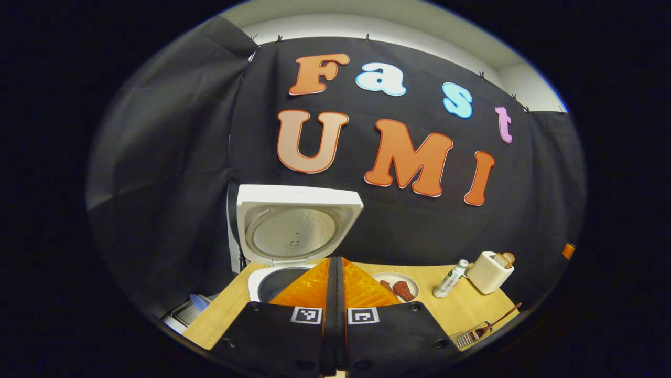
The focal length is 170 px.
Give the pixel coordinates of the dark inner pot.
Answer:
[280,281]

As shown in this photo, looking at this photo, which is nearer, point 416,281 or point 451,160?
point 416,281

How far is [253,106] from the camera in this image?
2.331 feet

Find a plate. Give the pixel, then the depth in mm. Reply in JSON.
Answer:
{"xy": [413, 285], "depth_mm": 495}

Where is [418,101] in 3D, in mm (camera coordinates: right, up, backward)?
(385, 472, -600)

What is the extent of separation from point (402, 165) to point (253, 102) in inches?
32.80

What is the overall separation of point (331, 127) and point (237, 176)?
556 mm

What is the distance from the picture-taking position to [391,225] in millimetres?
718

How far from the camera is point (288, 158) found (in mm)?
742

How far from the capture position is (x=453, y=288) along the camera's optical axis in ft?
1.49

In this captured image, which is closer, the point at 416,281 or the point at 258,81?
the point at 416,281

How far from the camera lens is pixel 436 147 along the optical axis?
24.49 inches

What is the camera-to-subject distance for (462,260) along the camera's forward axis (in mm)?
406

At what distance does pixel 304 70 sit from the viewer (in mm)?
643

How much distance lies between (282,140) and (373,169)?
441 millimetres

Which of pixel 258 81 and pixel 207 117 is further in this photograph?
pixel 258 81

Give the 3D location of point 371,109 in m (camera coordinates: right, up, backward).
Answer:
(0.163, 0.404, -0.641)

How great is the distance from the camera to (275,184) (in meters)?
0.80

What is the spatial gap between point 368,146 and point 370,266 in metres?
0.59
